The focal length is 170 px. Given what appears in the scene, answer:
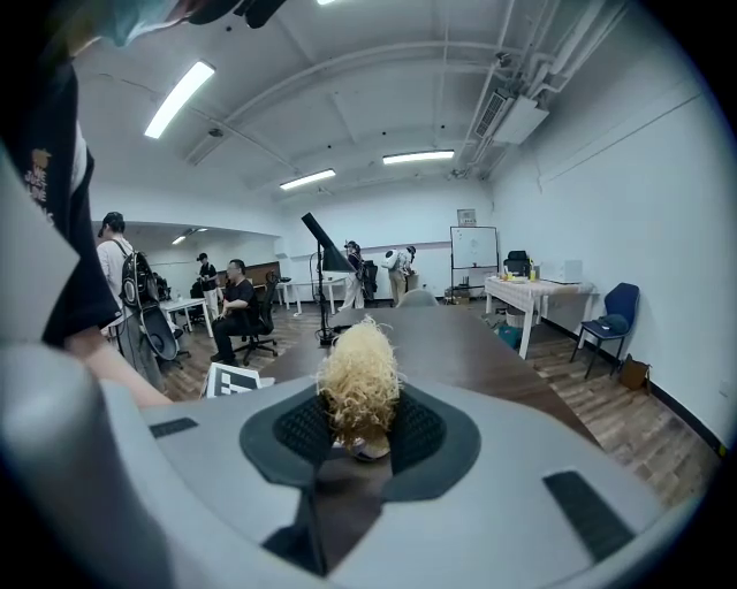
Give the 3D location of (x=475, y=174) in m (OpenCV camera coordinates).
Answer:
(2.548, -2.736, 3.264)

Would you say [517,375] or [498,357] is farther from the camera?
[498,357]

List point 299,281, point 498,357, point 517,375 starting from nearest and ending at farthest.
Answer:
point 517,375 → point 498,357 → point 299,281

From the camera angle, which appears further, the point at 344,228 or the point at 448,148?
the point at 344,228

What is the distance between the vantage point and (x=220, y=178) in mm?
2611

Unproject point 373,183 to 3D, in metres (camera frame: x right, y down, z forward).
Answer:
(0.161, -2.658, 3.934)

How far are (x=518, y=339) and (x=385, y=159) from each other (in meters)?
3.15

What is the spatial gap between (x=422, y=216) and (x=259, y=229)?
402.3cm

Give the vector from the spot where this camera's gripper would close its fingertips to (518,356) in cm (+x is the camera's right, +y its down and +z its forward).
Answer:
(45.9, 14.5, 29.5)

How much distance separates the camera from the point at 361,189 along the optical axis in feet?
13.22

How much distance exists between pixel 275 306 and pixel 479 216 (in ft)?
19.75

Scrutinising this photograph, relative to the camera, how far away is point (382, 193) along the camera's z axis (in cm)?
393.4

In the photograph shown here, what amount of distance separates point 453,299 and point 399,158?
2.90 metres

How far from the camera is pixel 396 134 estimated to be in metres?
2.45

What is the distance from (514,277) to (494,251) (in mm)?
1951

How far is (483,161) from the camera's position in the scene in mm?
2757

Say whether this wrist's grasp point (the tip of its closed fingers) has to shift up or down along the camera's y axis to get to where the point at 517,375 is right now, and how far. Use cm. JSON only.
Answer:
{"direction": "down", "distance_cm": 16.5}

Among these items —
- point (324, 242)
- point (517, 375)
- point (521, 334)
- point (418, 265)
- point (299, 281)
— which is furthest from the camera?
point (299, 281)

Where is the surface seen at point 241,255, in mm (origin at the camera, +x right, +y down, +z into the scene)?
(-3540, -951, 4211)

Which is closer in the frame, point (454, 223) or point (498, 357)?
point (498, 357)

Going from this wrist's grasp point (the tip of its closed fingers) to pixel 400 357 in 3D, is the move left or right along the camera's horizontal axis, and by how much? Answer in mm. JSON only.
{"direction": "right", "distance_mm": 112}

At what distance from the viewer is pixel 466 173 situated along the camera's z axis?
3211 mm

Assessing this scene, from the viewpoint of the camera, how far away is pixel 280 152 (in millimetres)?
2624

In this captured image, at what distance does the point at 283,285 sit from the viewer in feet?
14.23

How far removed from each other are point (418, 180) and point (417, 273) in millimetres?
2283

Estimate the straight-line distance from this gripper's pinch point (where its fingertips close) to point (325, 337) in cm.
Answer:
59.5

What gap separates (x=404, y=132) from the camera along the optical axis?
241.5cm
